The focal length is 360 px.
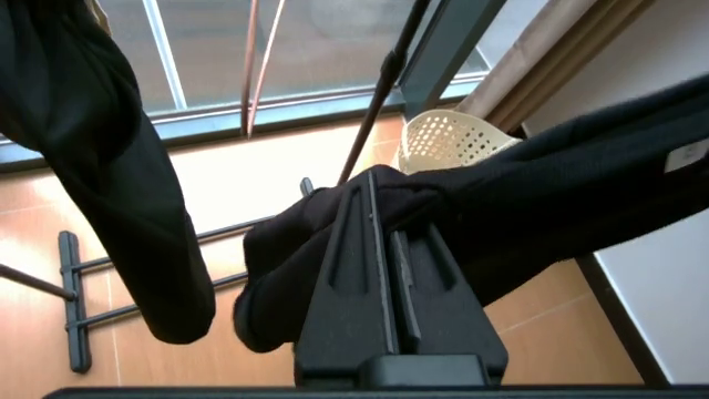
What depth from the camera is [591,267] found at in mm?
1416

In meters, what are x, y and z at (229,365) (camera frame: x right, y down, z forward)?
(-0.360, 0.494, 1.062)

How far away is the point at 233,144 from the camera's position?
4.531ft

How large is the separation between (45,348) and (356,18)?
1343 millimetres

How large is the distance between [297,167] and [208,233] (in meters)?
0.40

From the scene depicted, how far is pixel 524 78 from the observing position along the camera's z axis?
1216mm

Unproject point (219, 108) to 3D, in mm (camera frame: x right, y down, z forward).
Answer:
(-501, -344, 1373)

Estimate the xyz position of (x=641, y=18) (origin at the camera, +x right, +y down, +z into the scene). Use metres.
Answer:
(0.877, -0.544, 1.087)

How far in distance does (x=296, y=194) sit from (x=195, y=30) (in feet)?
2.02

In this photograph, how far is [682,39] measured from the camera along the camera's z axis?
100.0 cm

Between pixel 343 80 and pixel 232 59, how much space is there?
460mm

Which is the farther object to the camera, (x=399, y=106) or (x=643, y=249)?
(x=399, y=106)

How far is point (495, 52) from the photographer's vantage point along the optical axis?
1559 mm

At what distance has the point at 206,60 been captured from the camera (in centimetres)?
117.0

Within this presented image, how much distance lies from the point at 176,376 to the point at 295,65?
3.522 ft

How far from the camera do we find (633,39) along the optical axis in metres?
1.12

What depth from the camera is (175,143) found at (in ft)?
4.32

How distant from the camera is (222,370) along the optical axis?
105.2 cm

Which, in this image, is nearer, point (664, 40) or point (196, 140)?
point (664, 40)

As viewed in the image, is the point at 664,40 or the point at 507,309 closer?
the point at 664,40

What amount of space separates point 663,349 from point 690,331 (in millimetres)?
132
